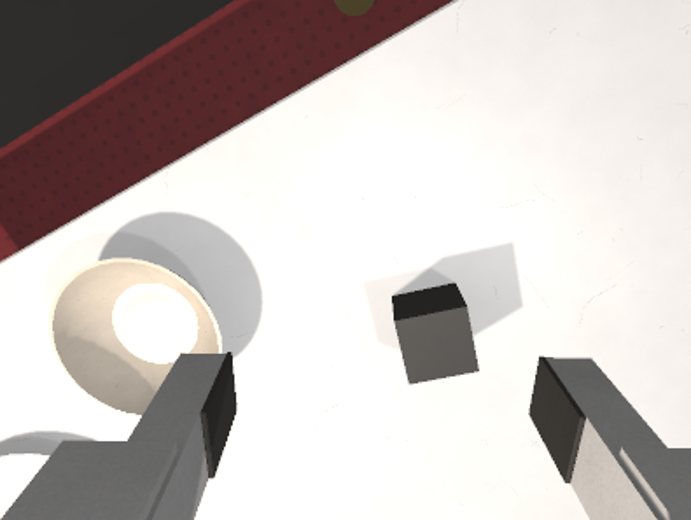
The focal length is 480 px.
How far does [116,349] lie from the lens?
423 mm

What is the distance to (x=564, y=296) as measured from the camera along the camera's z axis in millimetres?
396

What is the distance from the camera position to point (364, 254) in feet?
1.30

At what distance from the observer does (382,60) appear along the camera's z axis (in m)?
0.35

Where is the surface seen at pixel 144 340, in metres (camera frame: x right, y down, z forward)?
(-0.177, 0.071, 0.424)

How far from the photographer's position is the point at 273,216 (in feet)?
1.28

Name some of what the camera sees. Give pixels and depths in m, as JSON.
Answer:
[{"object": "cube", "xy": [434, 333], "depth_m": 0.353}, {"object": "bowl", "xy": [128, 330], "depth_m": 0.422}]

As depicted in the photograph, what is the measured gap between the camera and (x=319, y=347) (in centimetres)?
42.1

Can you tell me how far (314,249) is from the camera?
1.302 ft

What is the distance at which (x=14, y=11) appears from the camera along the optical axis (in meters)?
0.66

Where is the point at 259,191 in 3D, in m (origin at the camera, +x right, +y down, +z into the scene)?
(-0.068, -0.054, 0.386)
